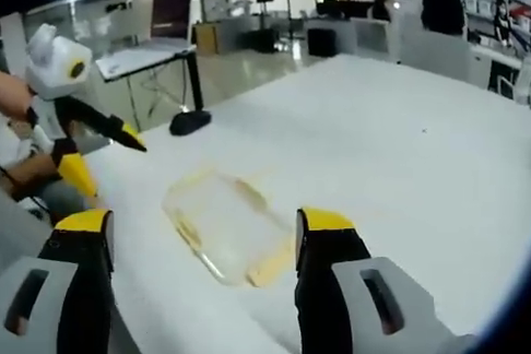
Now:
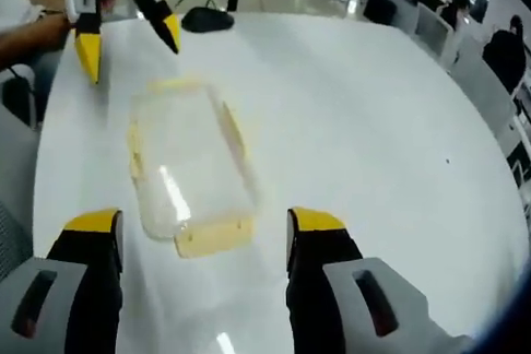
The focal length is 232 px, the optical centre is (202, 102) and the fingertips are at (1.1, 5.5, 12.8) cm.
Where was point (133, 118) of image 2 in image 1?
[175, 213]
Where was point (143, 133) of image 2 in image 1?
[190, 219]
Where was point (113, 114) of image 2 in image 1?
[149, 222]
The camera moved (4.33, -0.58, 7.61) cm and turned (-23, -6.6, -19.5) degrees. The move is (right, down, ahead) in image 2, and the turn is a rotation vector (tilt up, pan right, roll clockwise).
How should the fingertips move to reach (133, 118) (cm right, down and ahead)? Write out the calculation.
Match in image 1: (175, 213)
Lens distortion: too large to triangulate
Depth ≈ 25.8 cm
Right of the camera ≈ -7.9 cm
Down from the camera ≈ 1.9 cm
From the fingertips = (right, down, depth) - fingertips = (-7.9, 1.9, 25.8) - (1.1, 5.5, 12.8) = (-9.0, -3.6, 13.0) cm
Between the fingers? no
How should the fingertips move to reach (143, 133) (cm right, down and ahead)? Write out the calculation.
Match in image 1: (190, 219)
Lens distortion: too large to triangulate
Depth ≈ 24.5 cm
Right of the camera ≈ -6.4 cm
Down from the camera ≈ 3.4 cm
From the fingertips = (right, down, depth) - fingertips = (-6.4, 3.4, 24.5) - (1.1, 5.5, 12.8) = (-7.5, -2.1, 11.7) cm
Between the fingers? no
